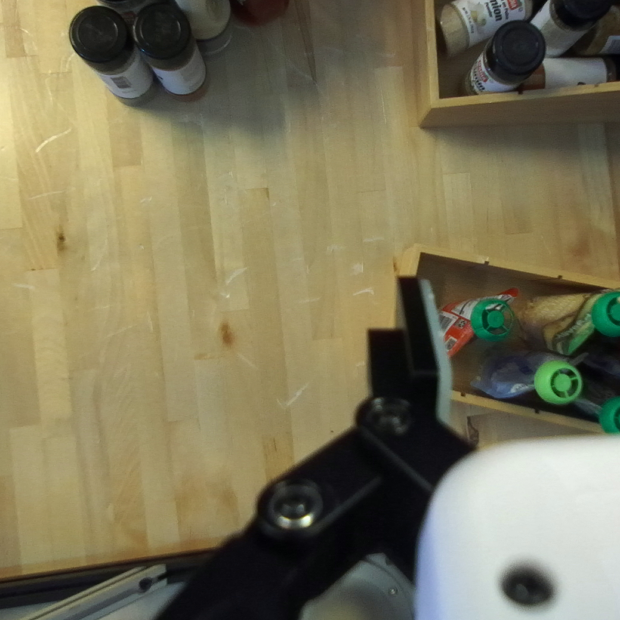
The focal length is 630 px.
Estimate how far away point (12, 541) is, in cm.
57.0
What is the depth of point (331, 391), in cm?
59.7
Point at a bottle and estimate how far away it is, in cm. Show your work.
Pixel: (98, 37)
Edge pixels: (93, 70), (133, 42)
Span in the image = sqrt((133 - 93)^2 + (70 - 42)^2) = 49 px
Real span: about 3.8 cm
Distance from the camera = focal length * real span / span in the image = 630 * 3.8 / 49 = 48.9 cm
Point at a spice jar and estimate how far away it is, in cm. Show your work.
Pixel: (162, 32)
Edge pixels: (147, 62), (196, 44)
Span in the image = sqrt((196 - 147)^2 + (62 - 44)^2) = 52 px
Real span: about 4.1 cm
Distance from the camera = focal length * real span / span in the image = 630 * 4.1 / 52 = 49.7 cm
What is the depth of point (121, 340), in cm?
58.1
